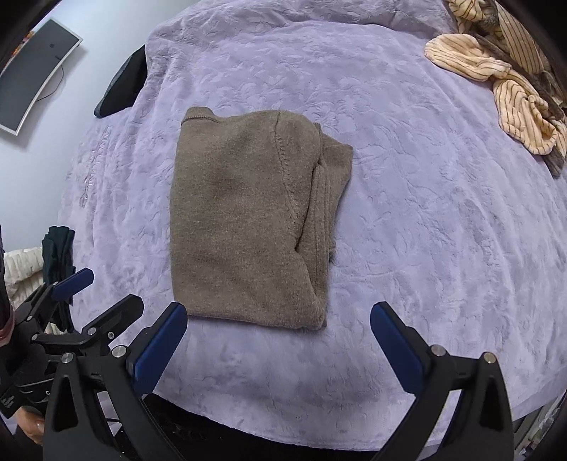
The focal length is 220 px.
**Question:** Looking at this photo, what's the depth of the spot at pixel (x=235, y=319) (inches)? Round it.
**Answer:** 9 in

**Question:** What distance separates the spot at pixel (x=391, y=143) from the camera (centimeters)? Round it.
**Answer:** 25 cm

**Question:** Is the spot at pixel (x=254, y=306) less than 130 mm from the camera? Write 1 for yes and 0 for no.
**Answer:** 0

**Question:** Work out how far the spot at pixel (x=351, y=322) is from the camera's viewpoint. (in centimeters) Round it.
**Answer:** 22 cm

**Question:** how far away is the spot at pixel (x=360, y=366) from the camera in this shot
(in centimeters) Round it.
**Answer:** 20 cm

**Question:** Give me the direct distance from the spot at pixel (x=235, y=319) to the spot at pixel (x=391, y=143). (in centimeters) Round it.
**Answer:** 30 cm

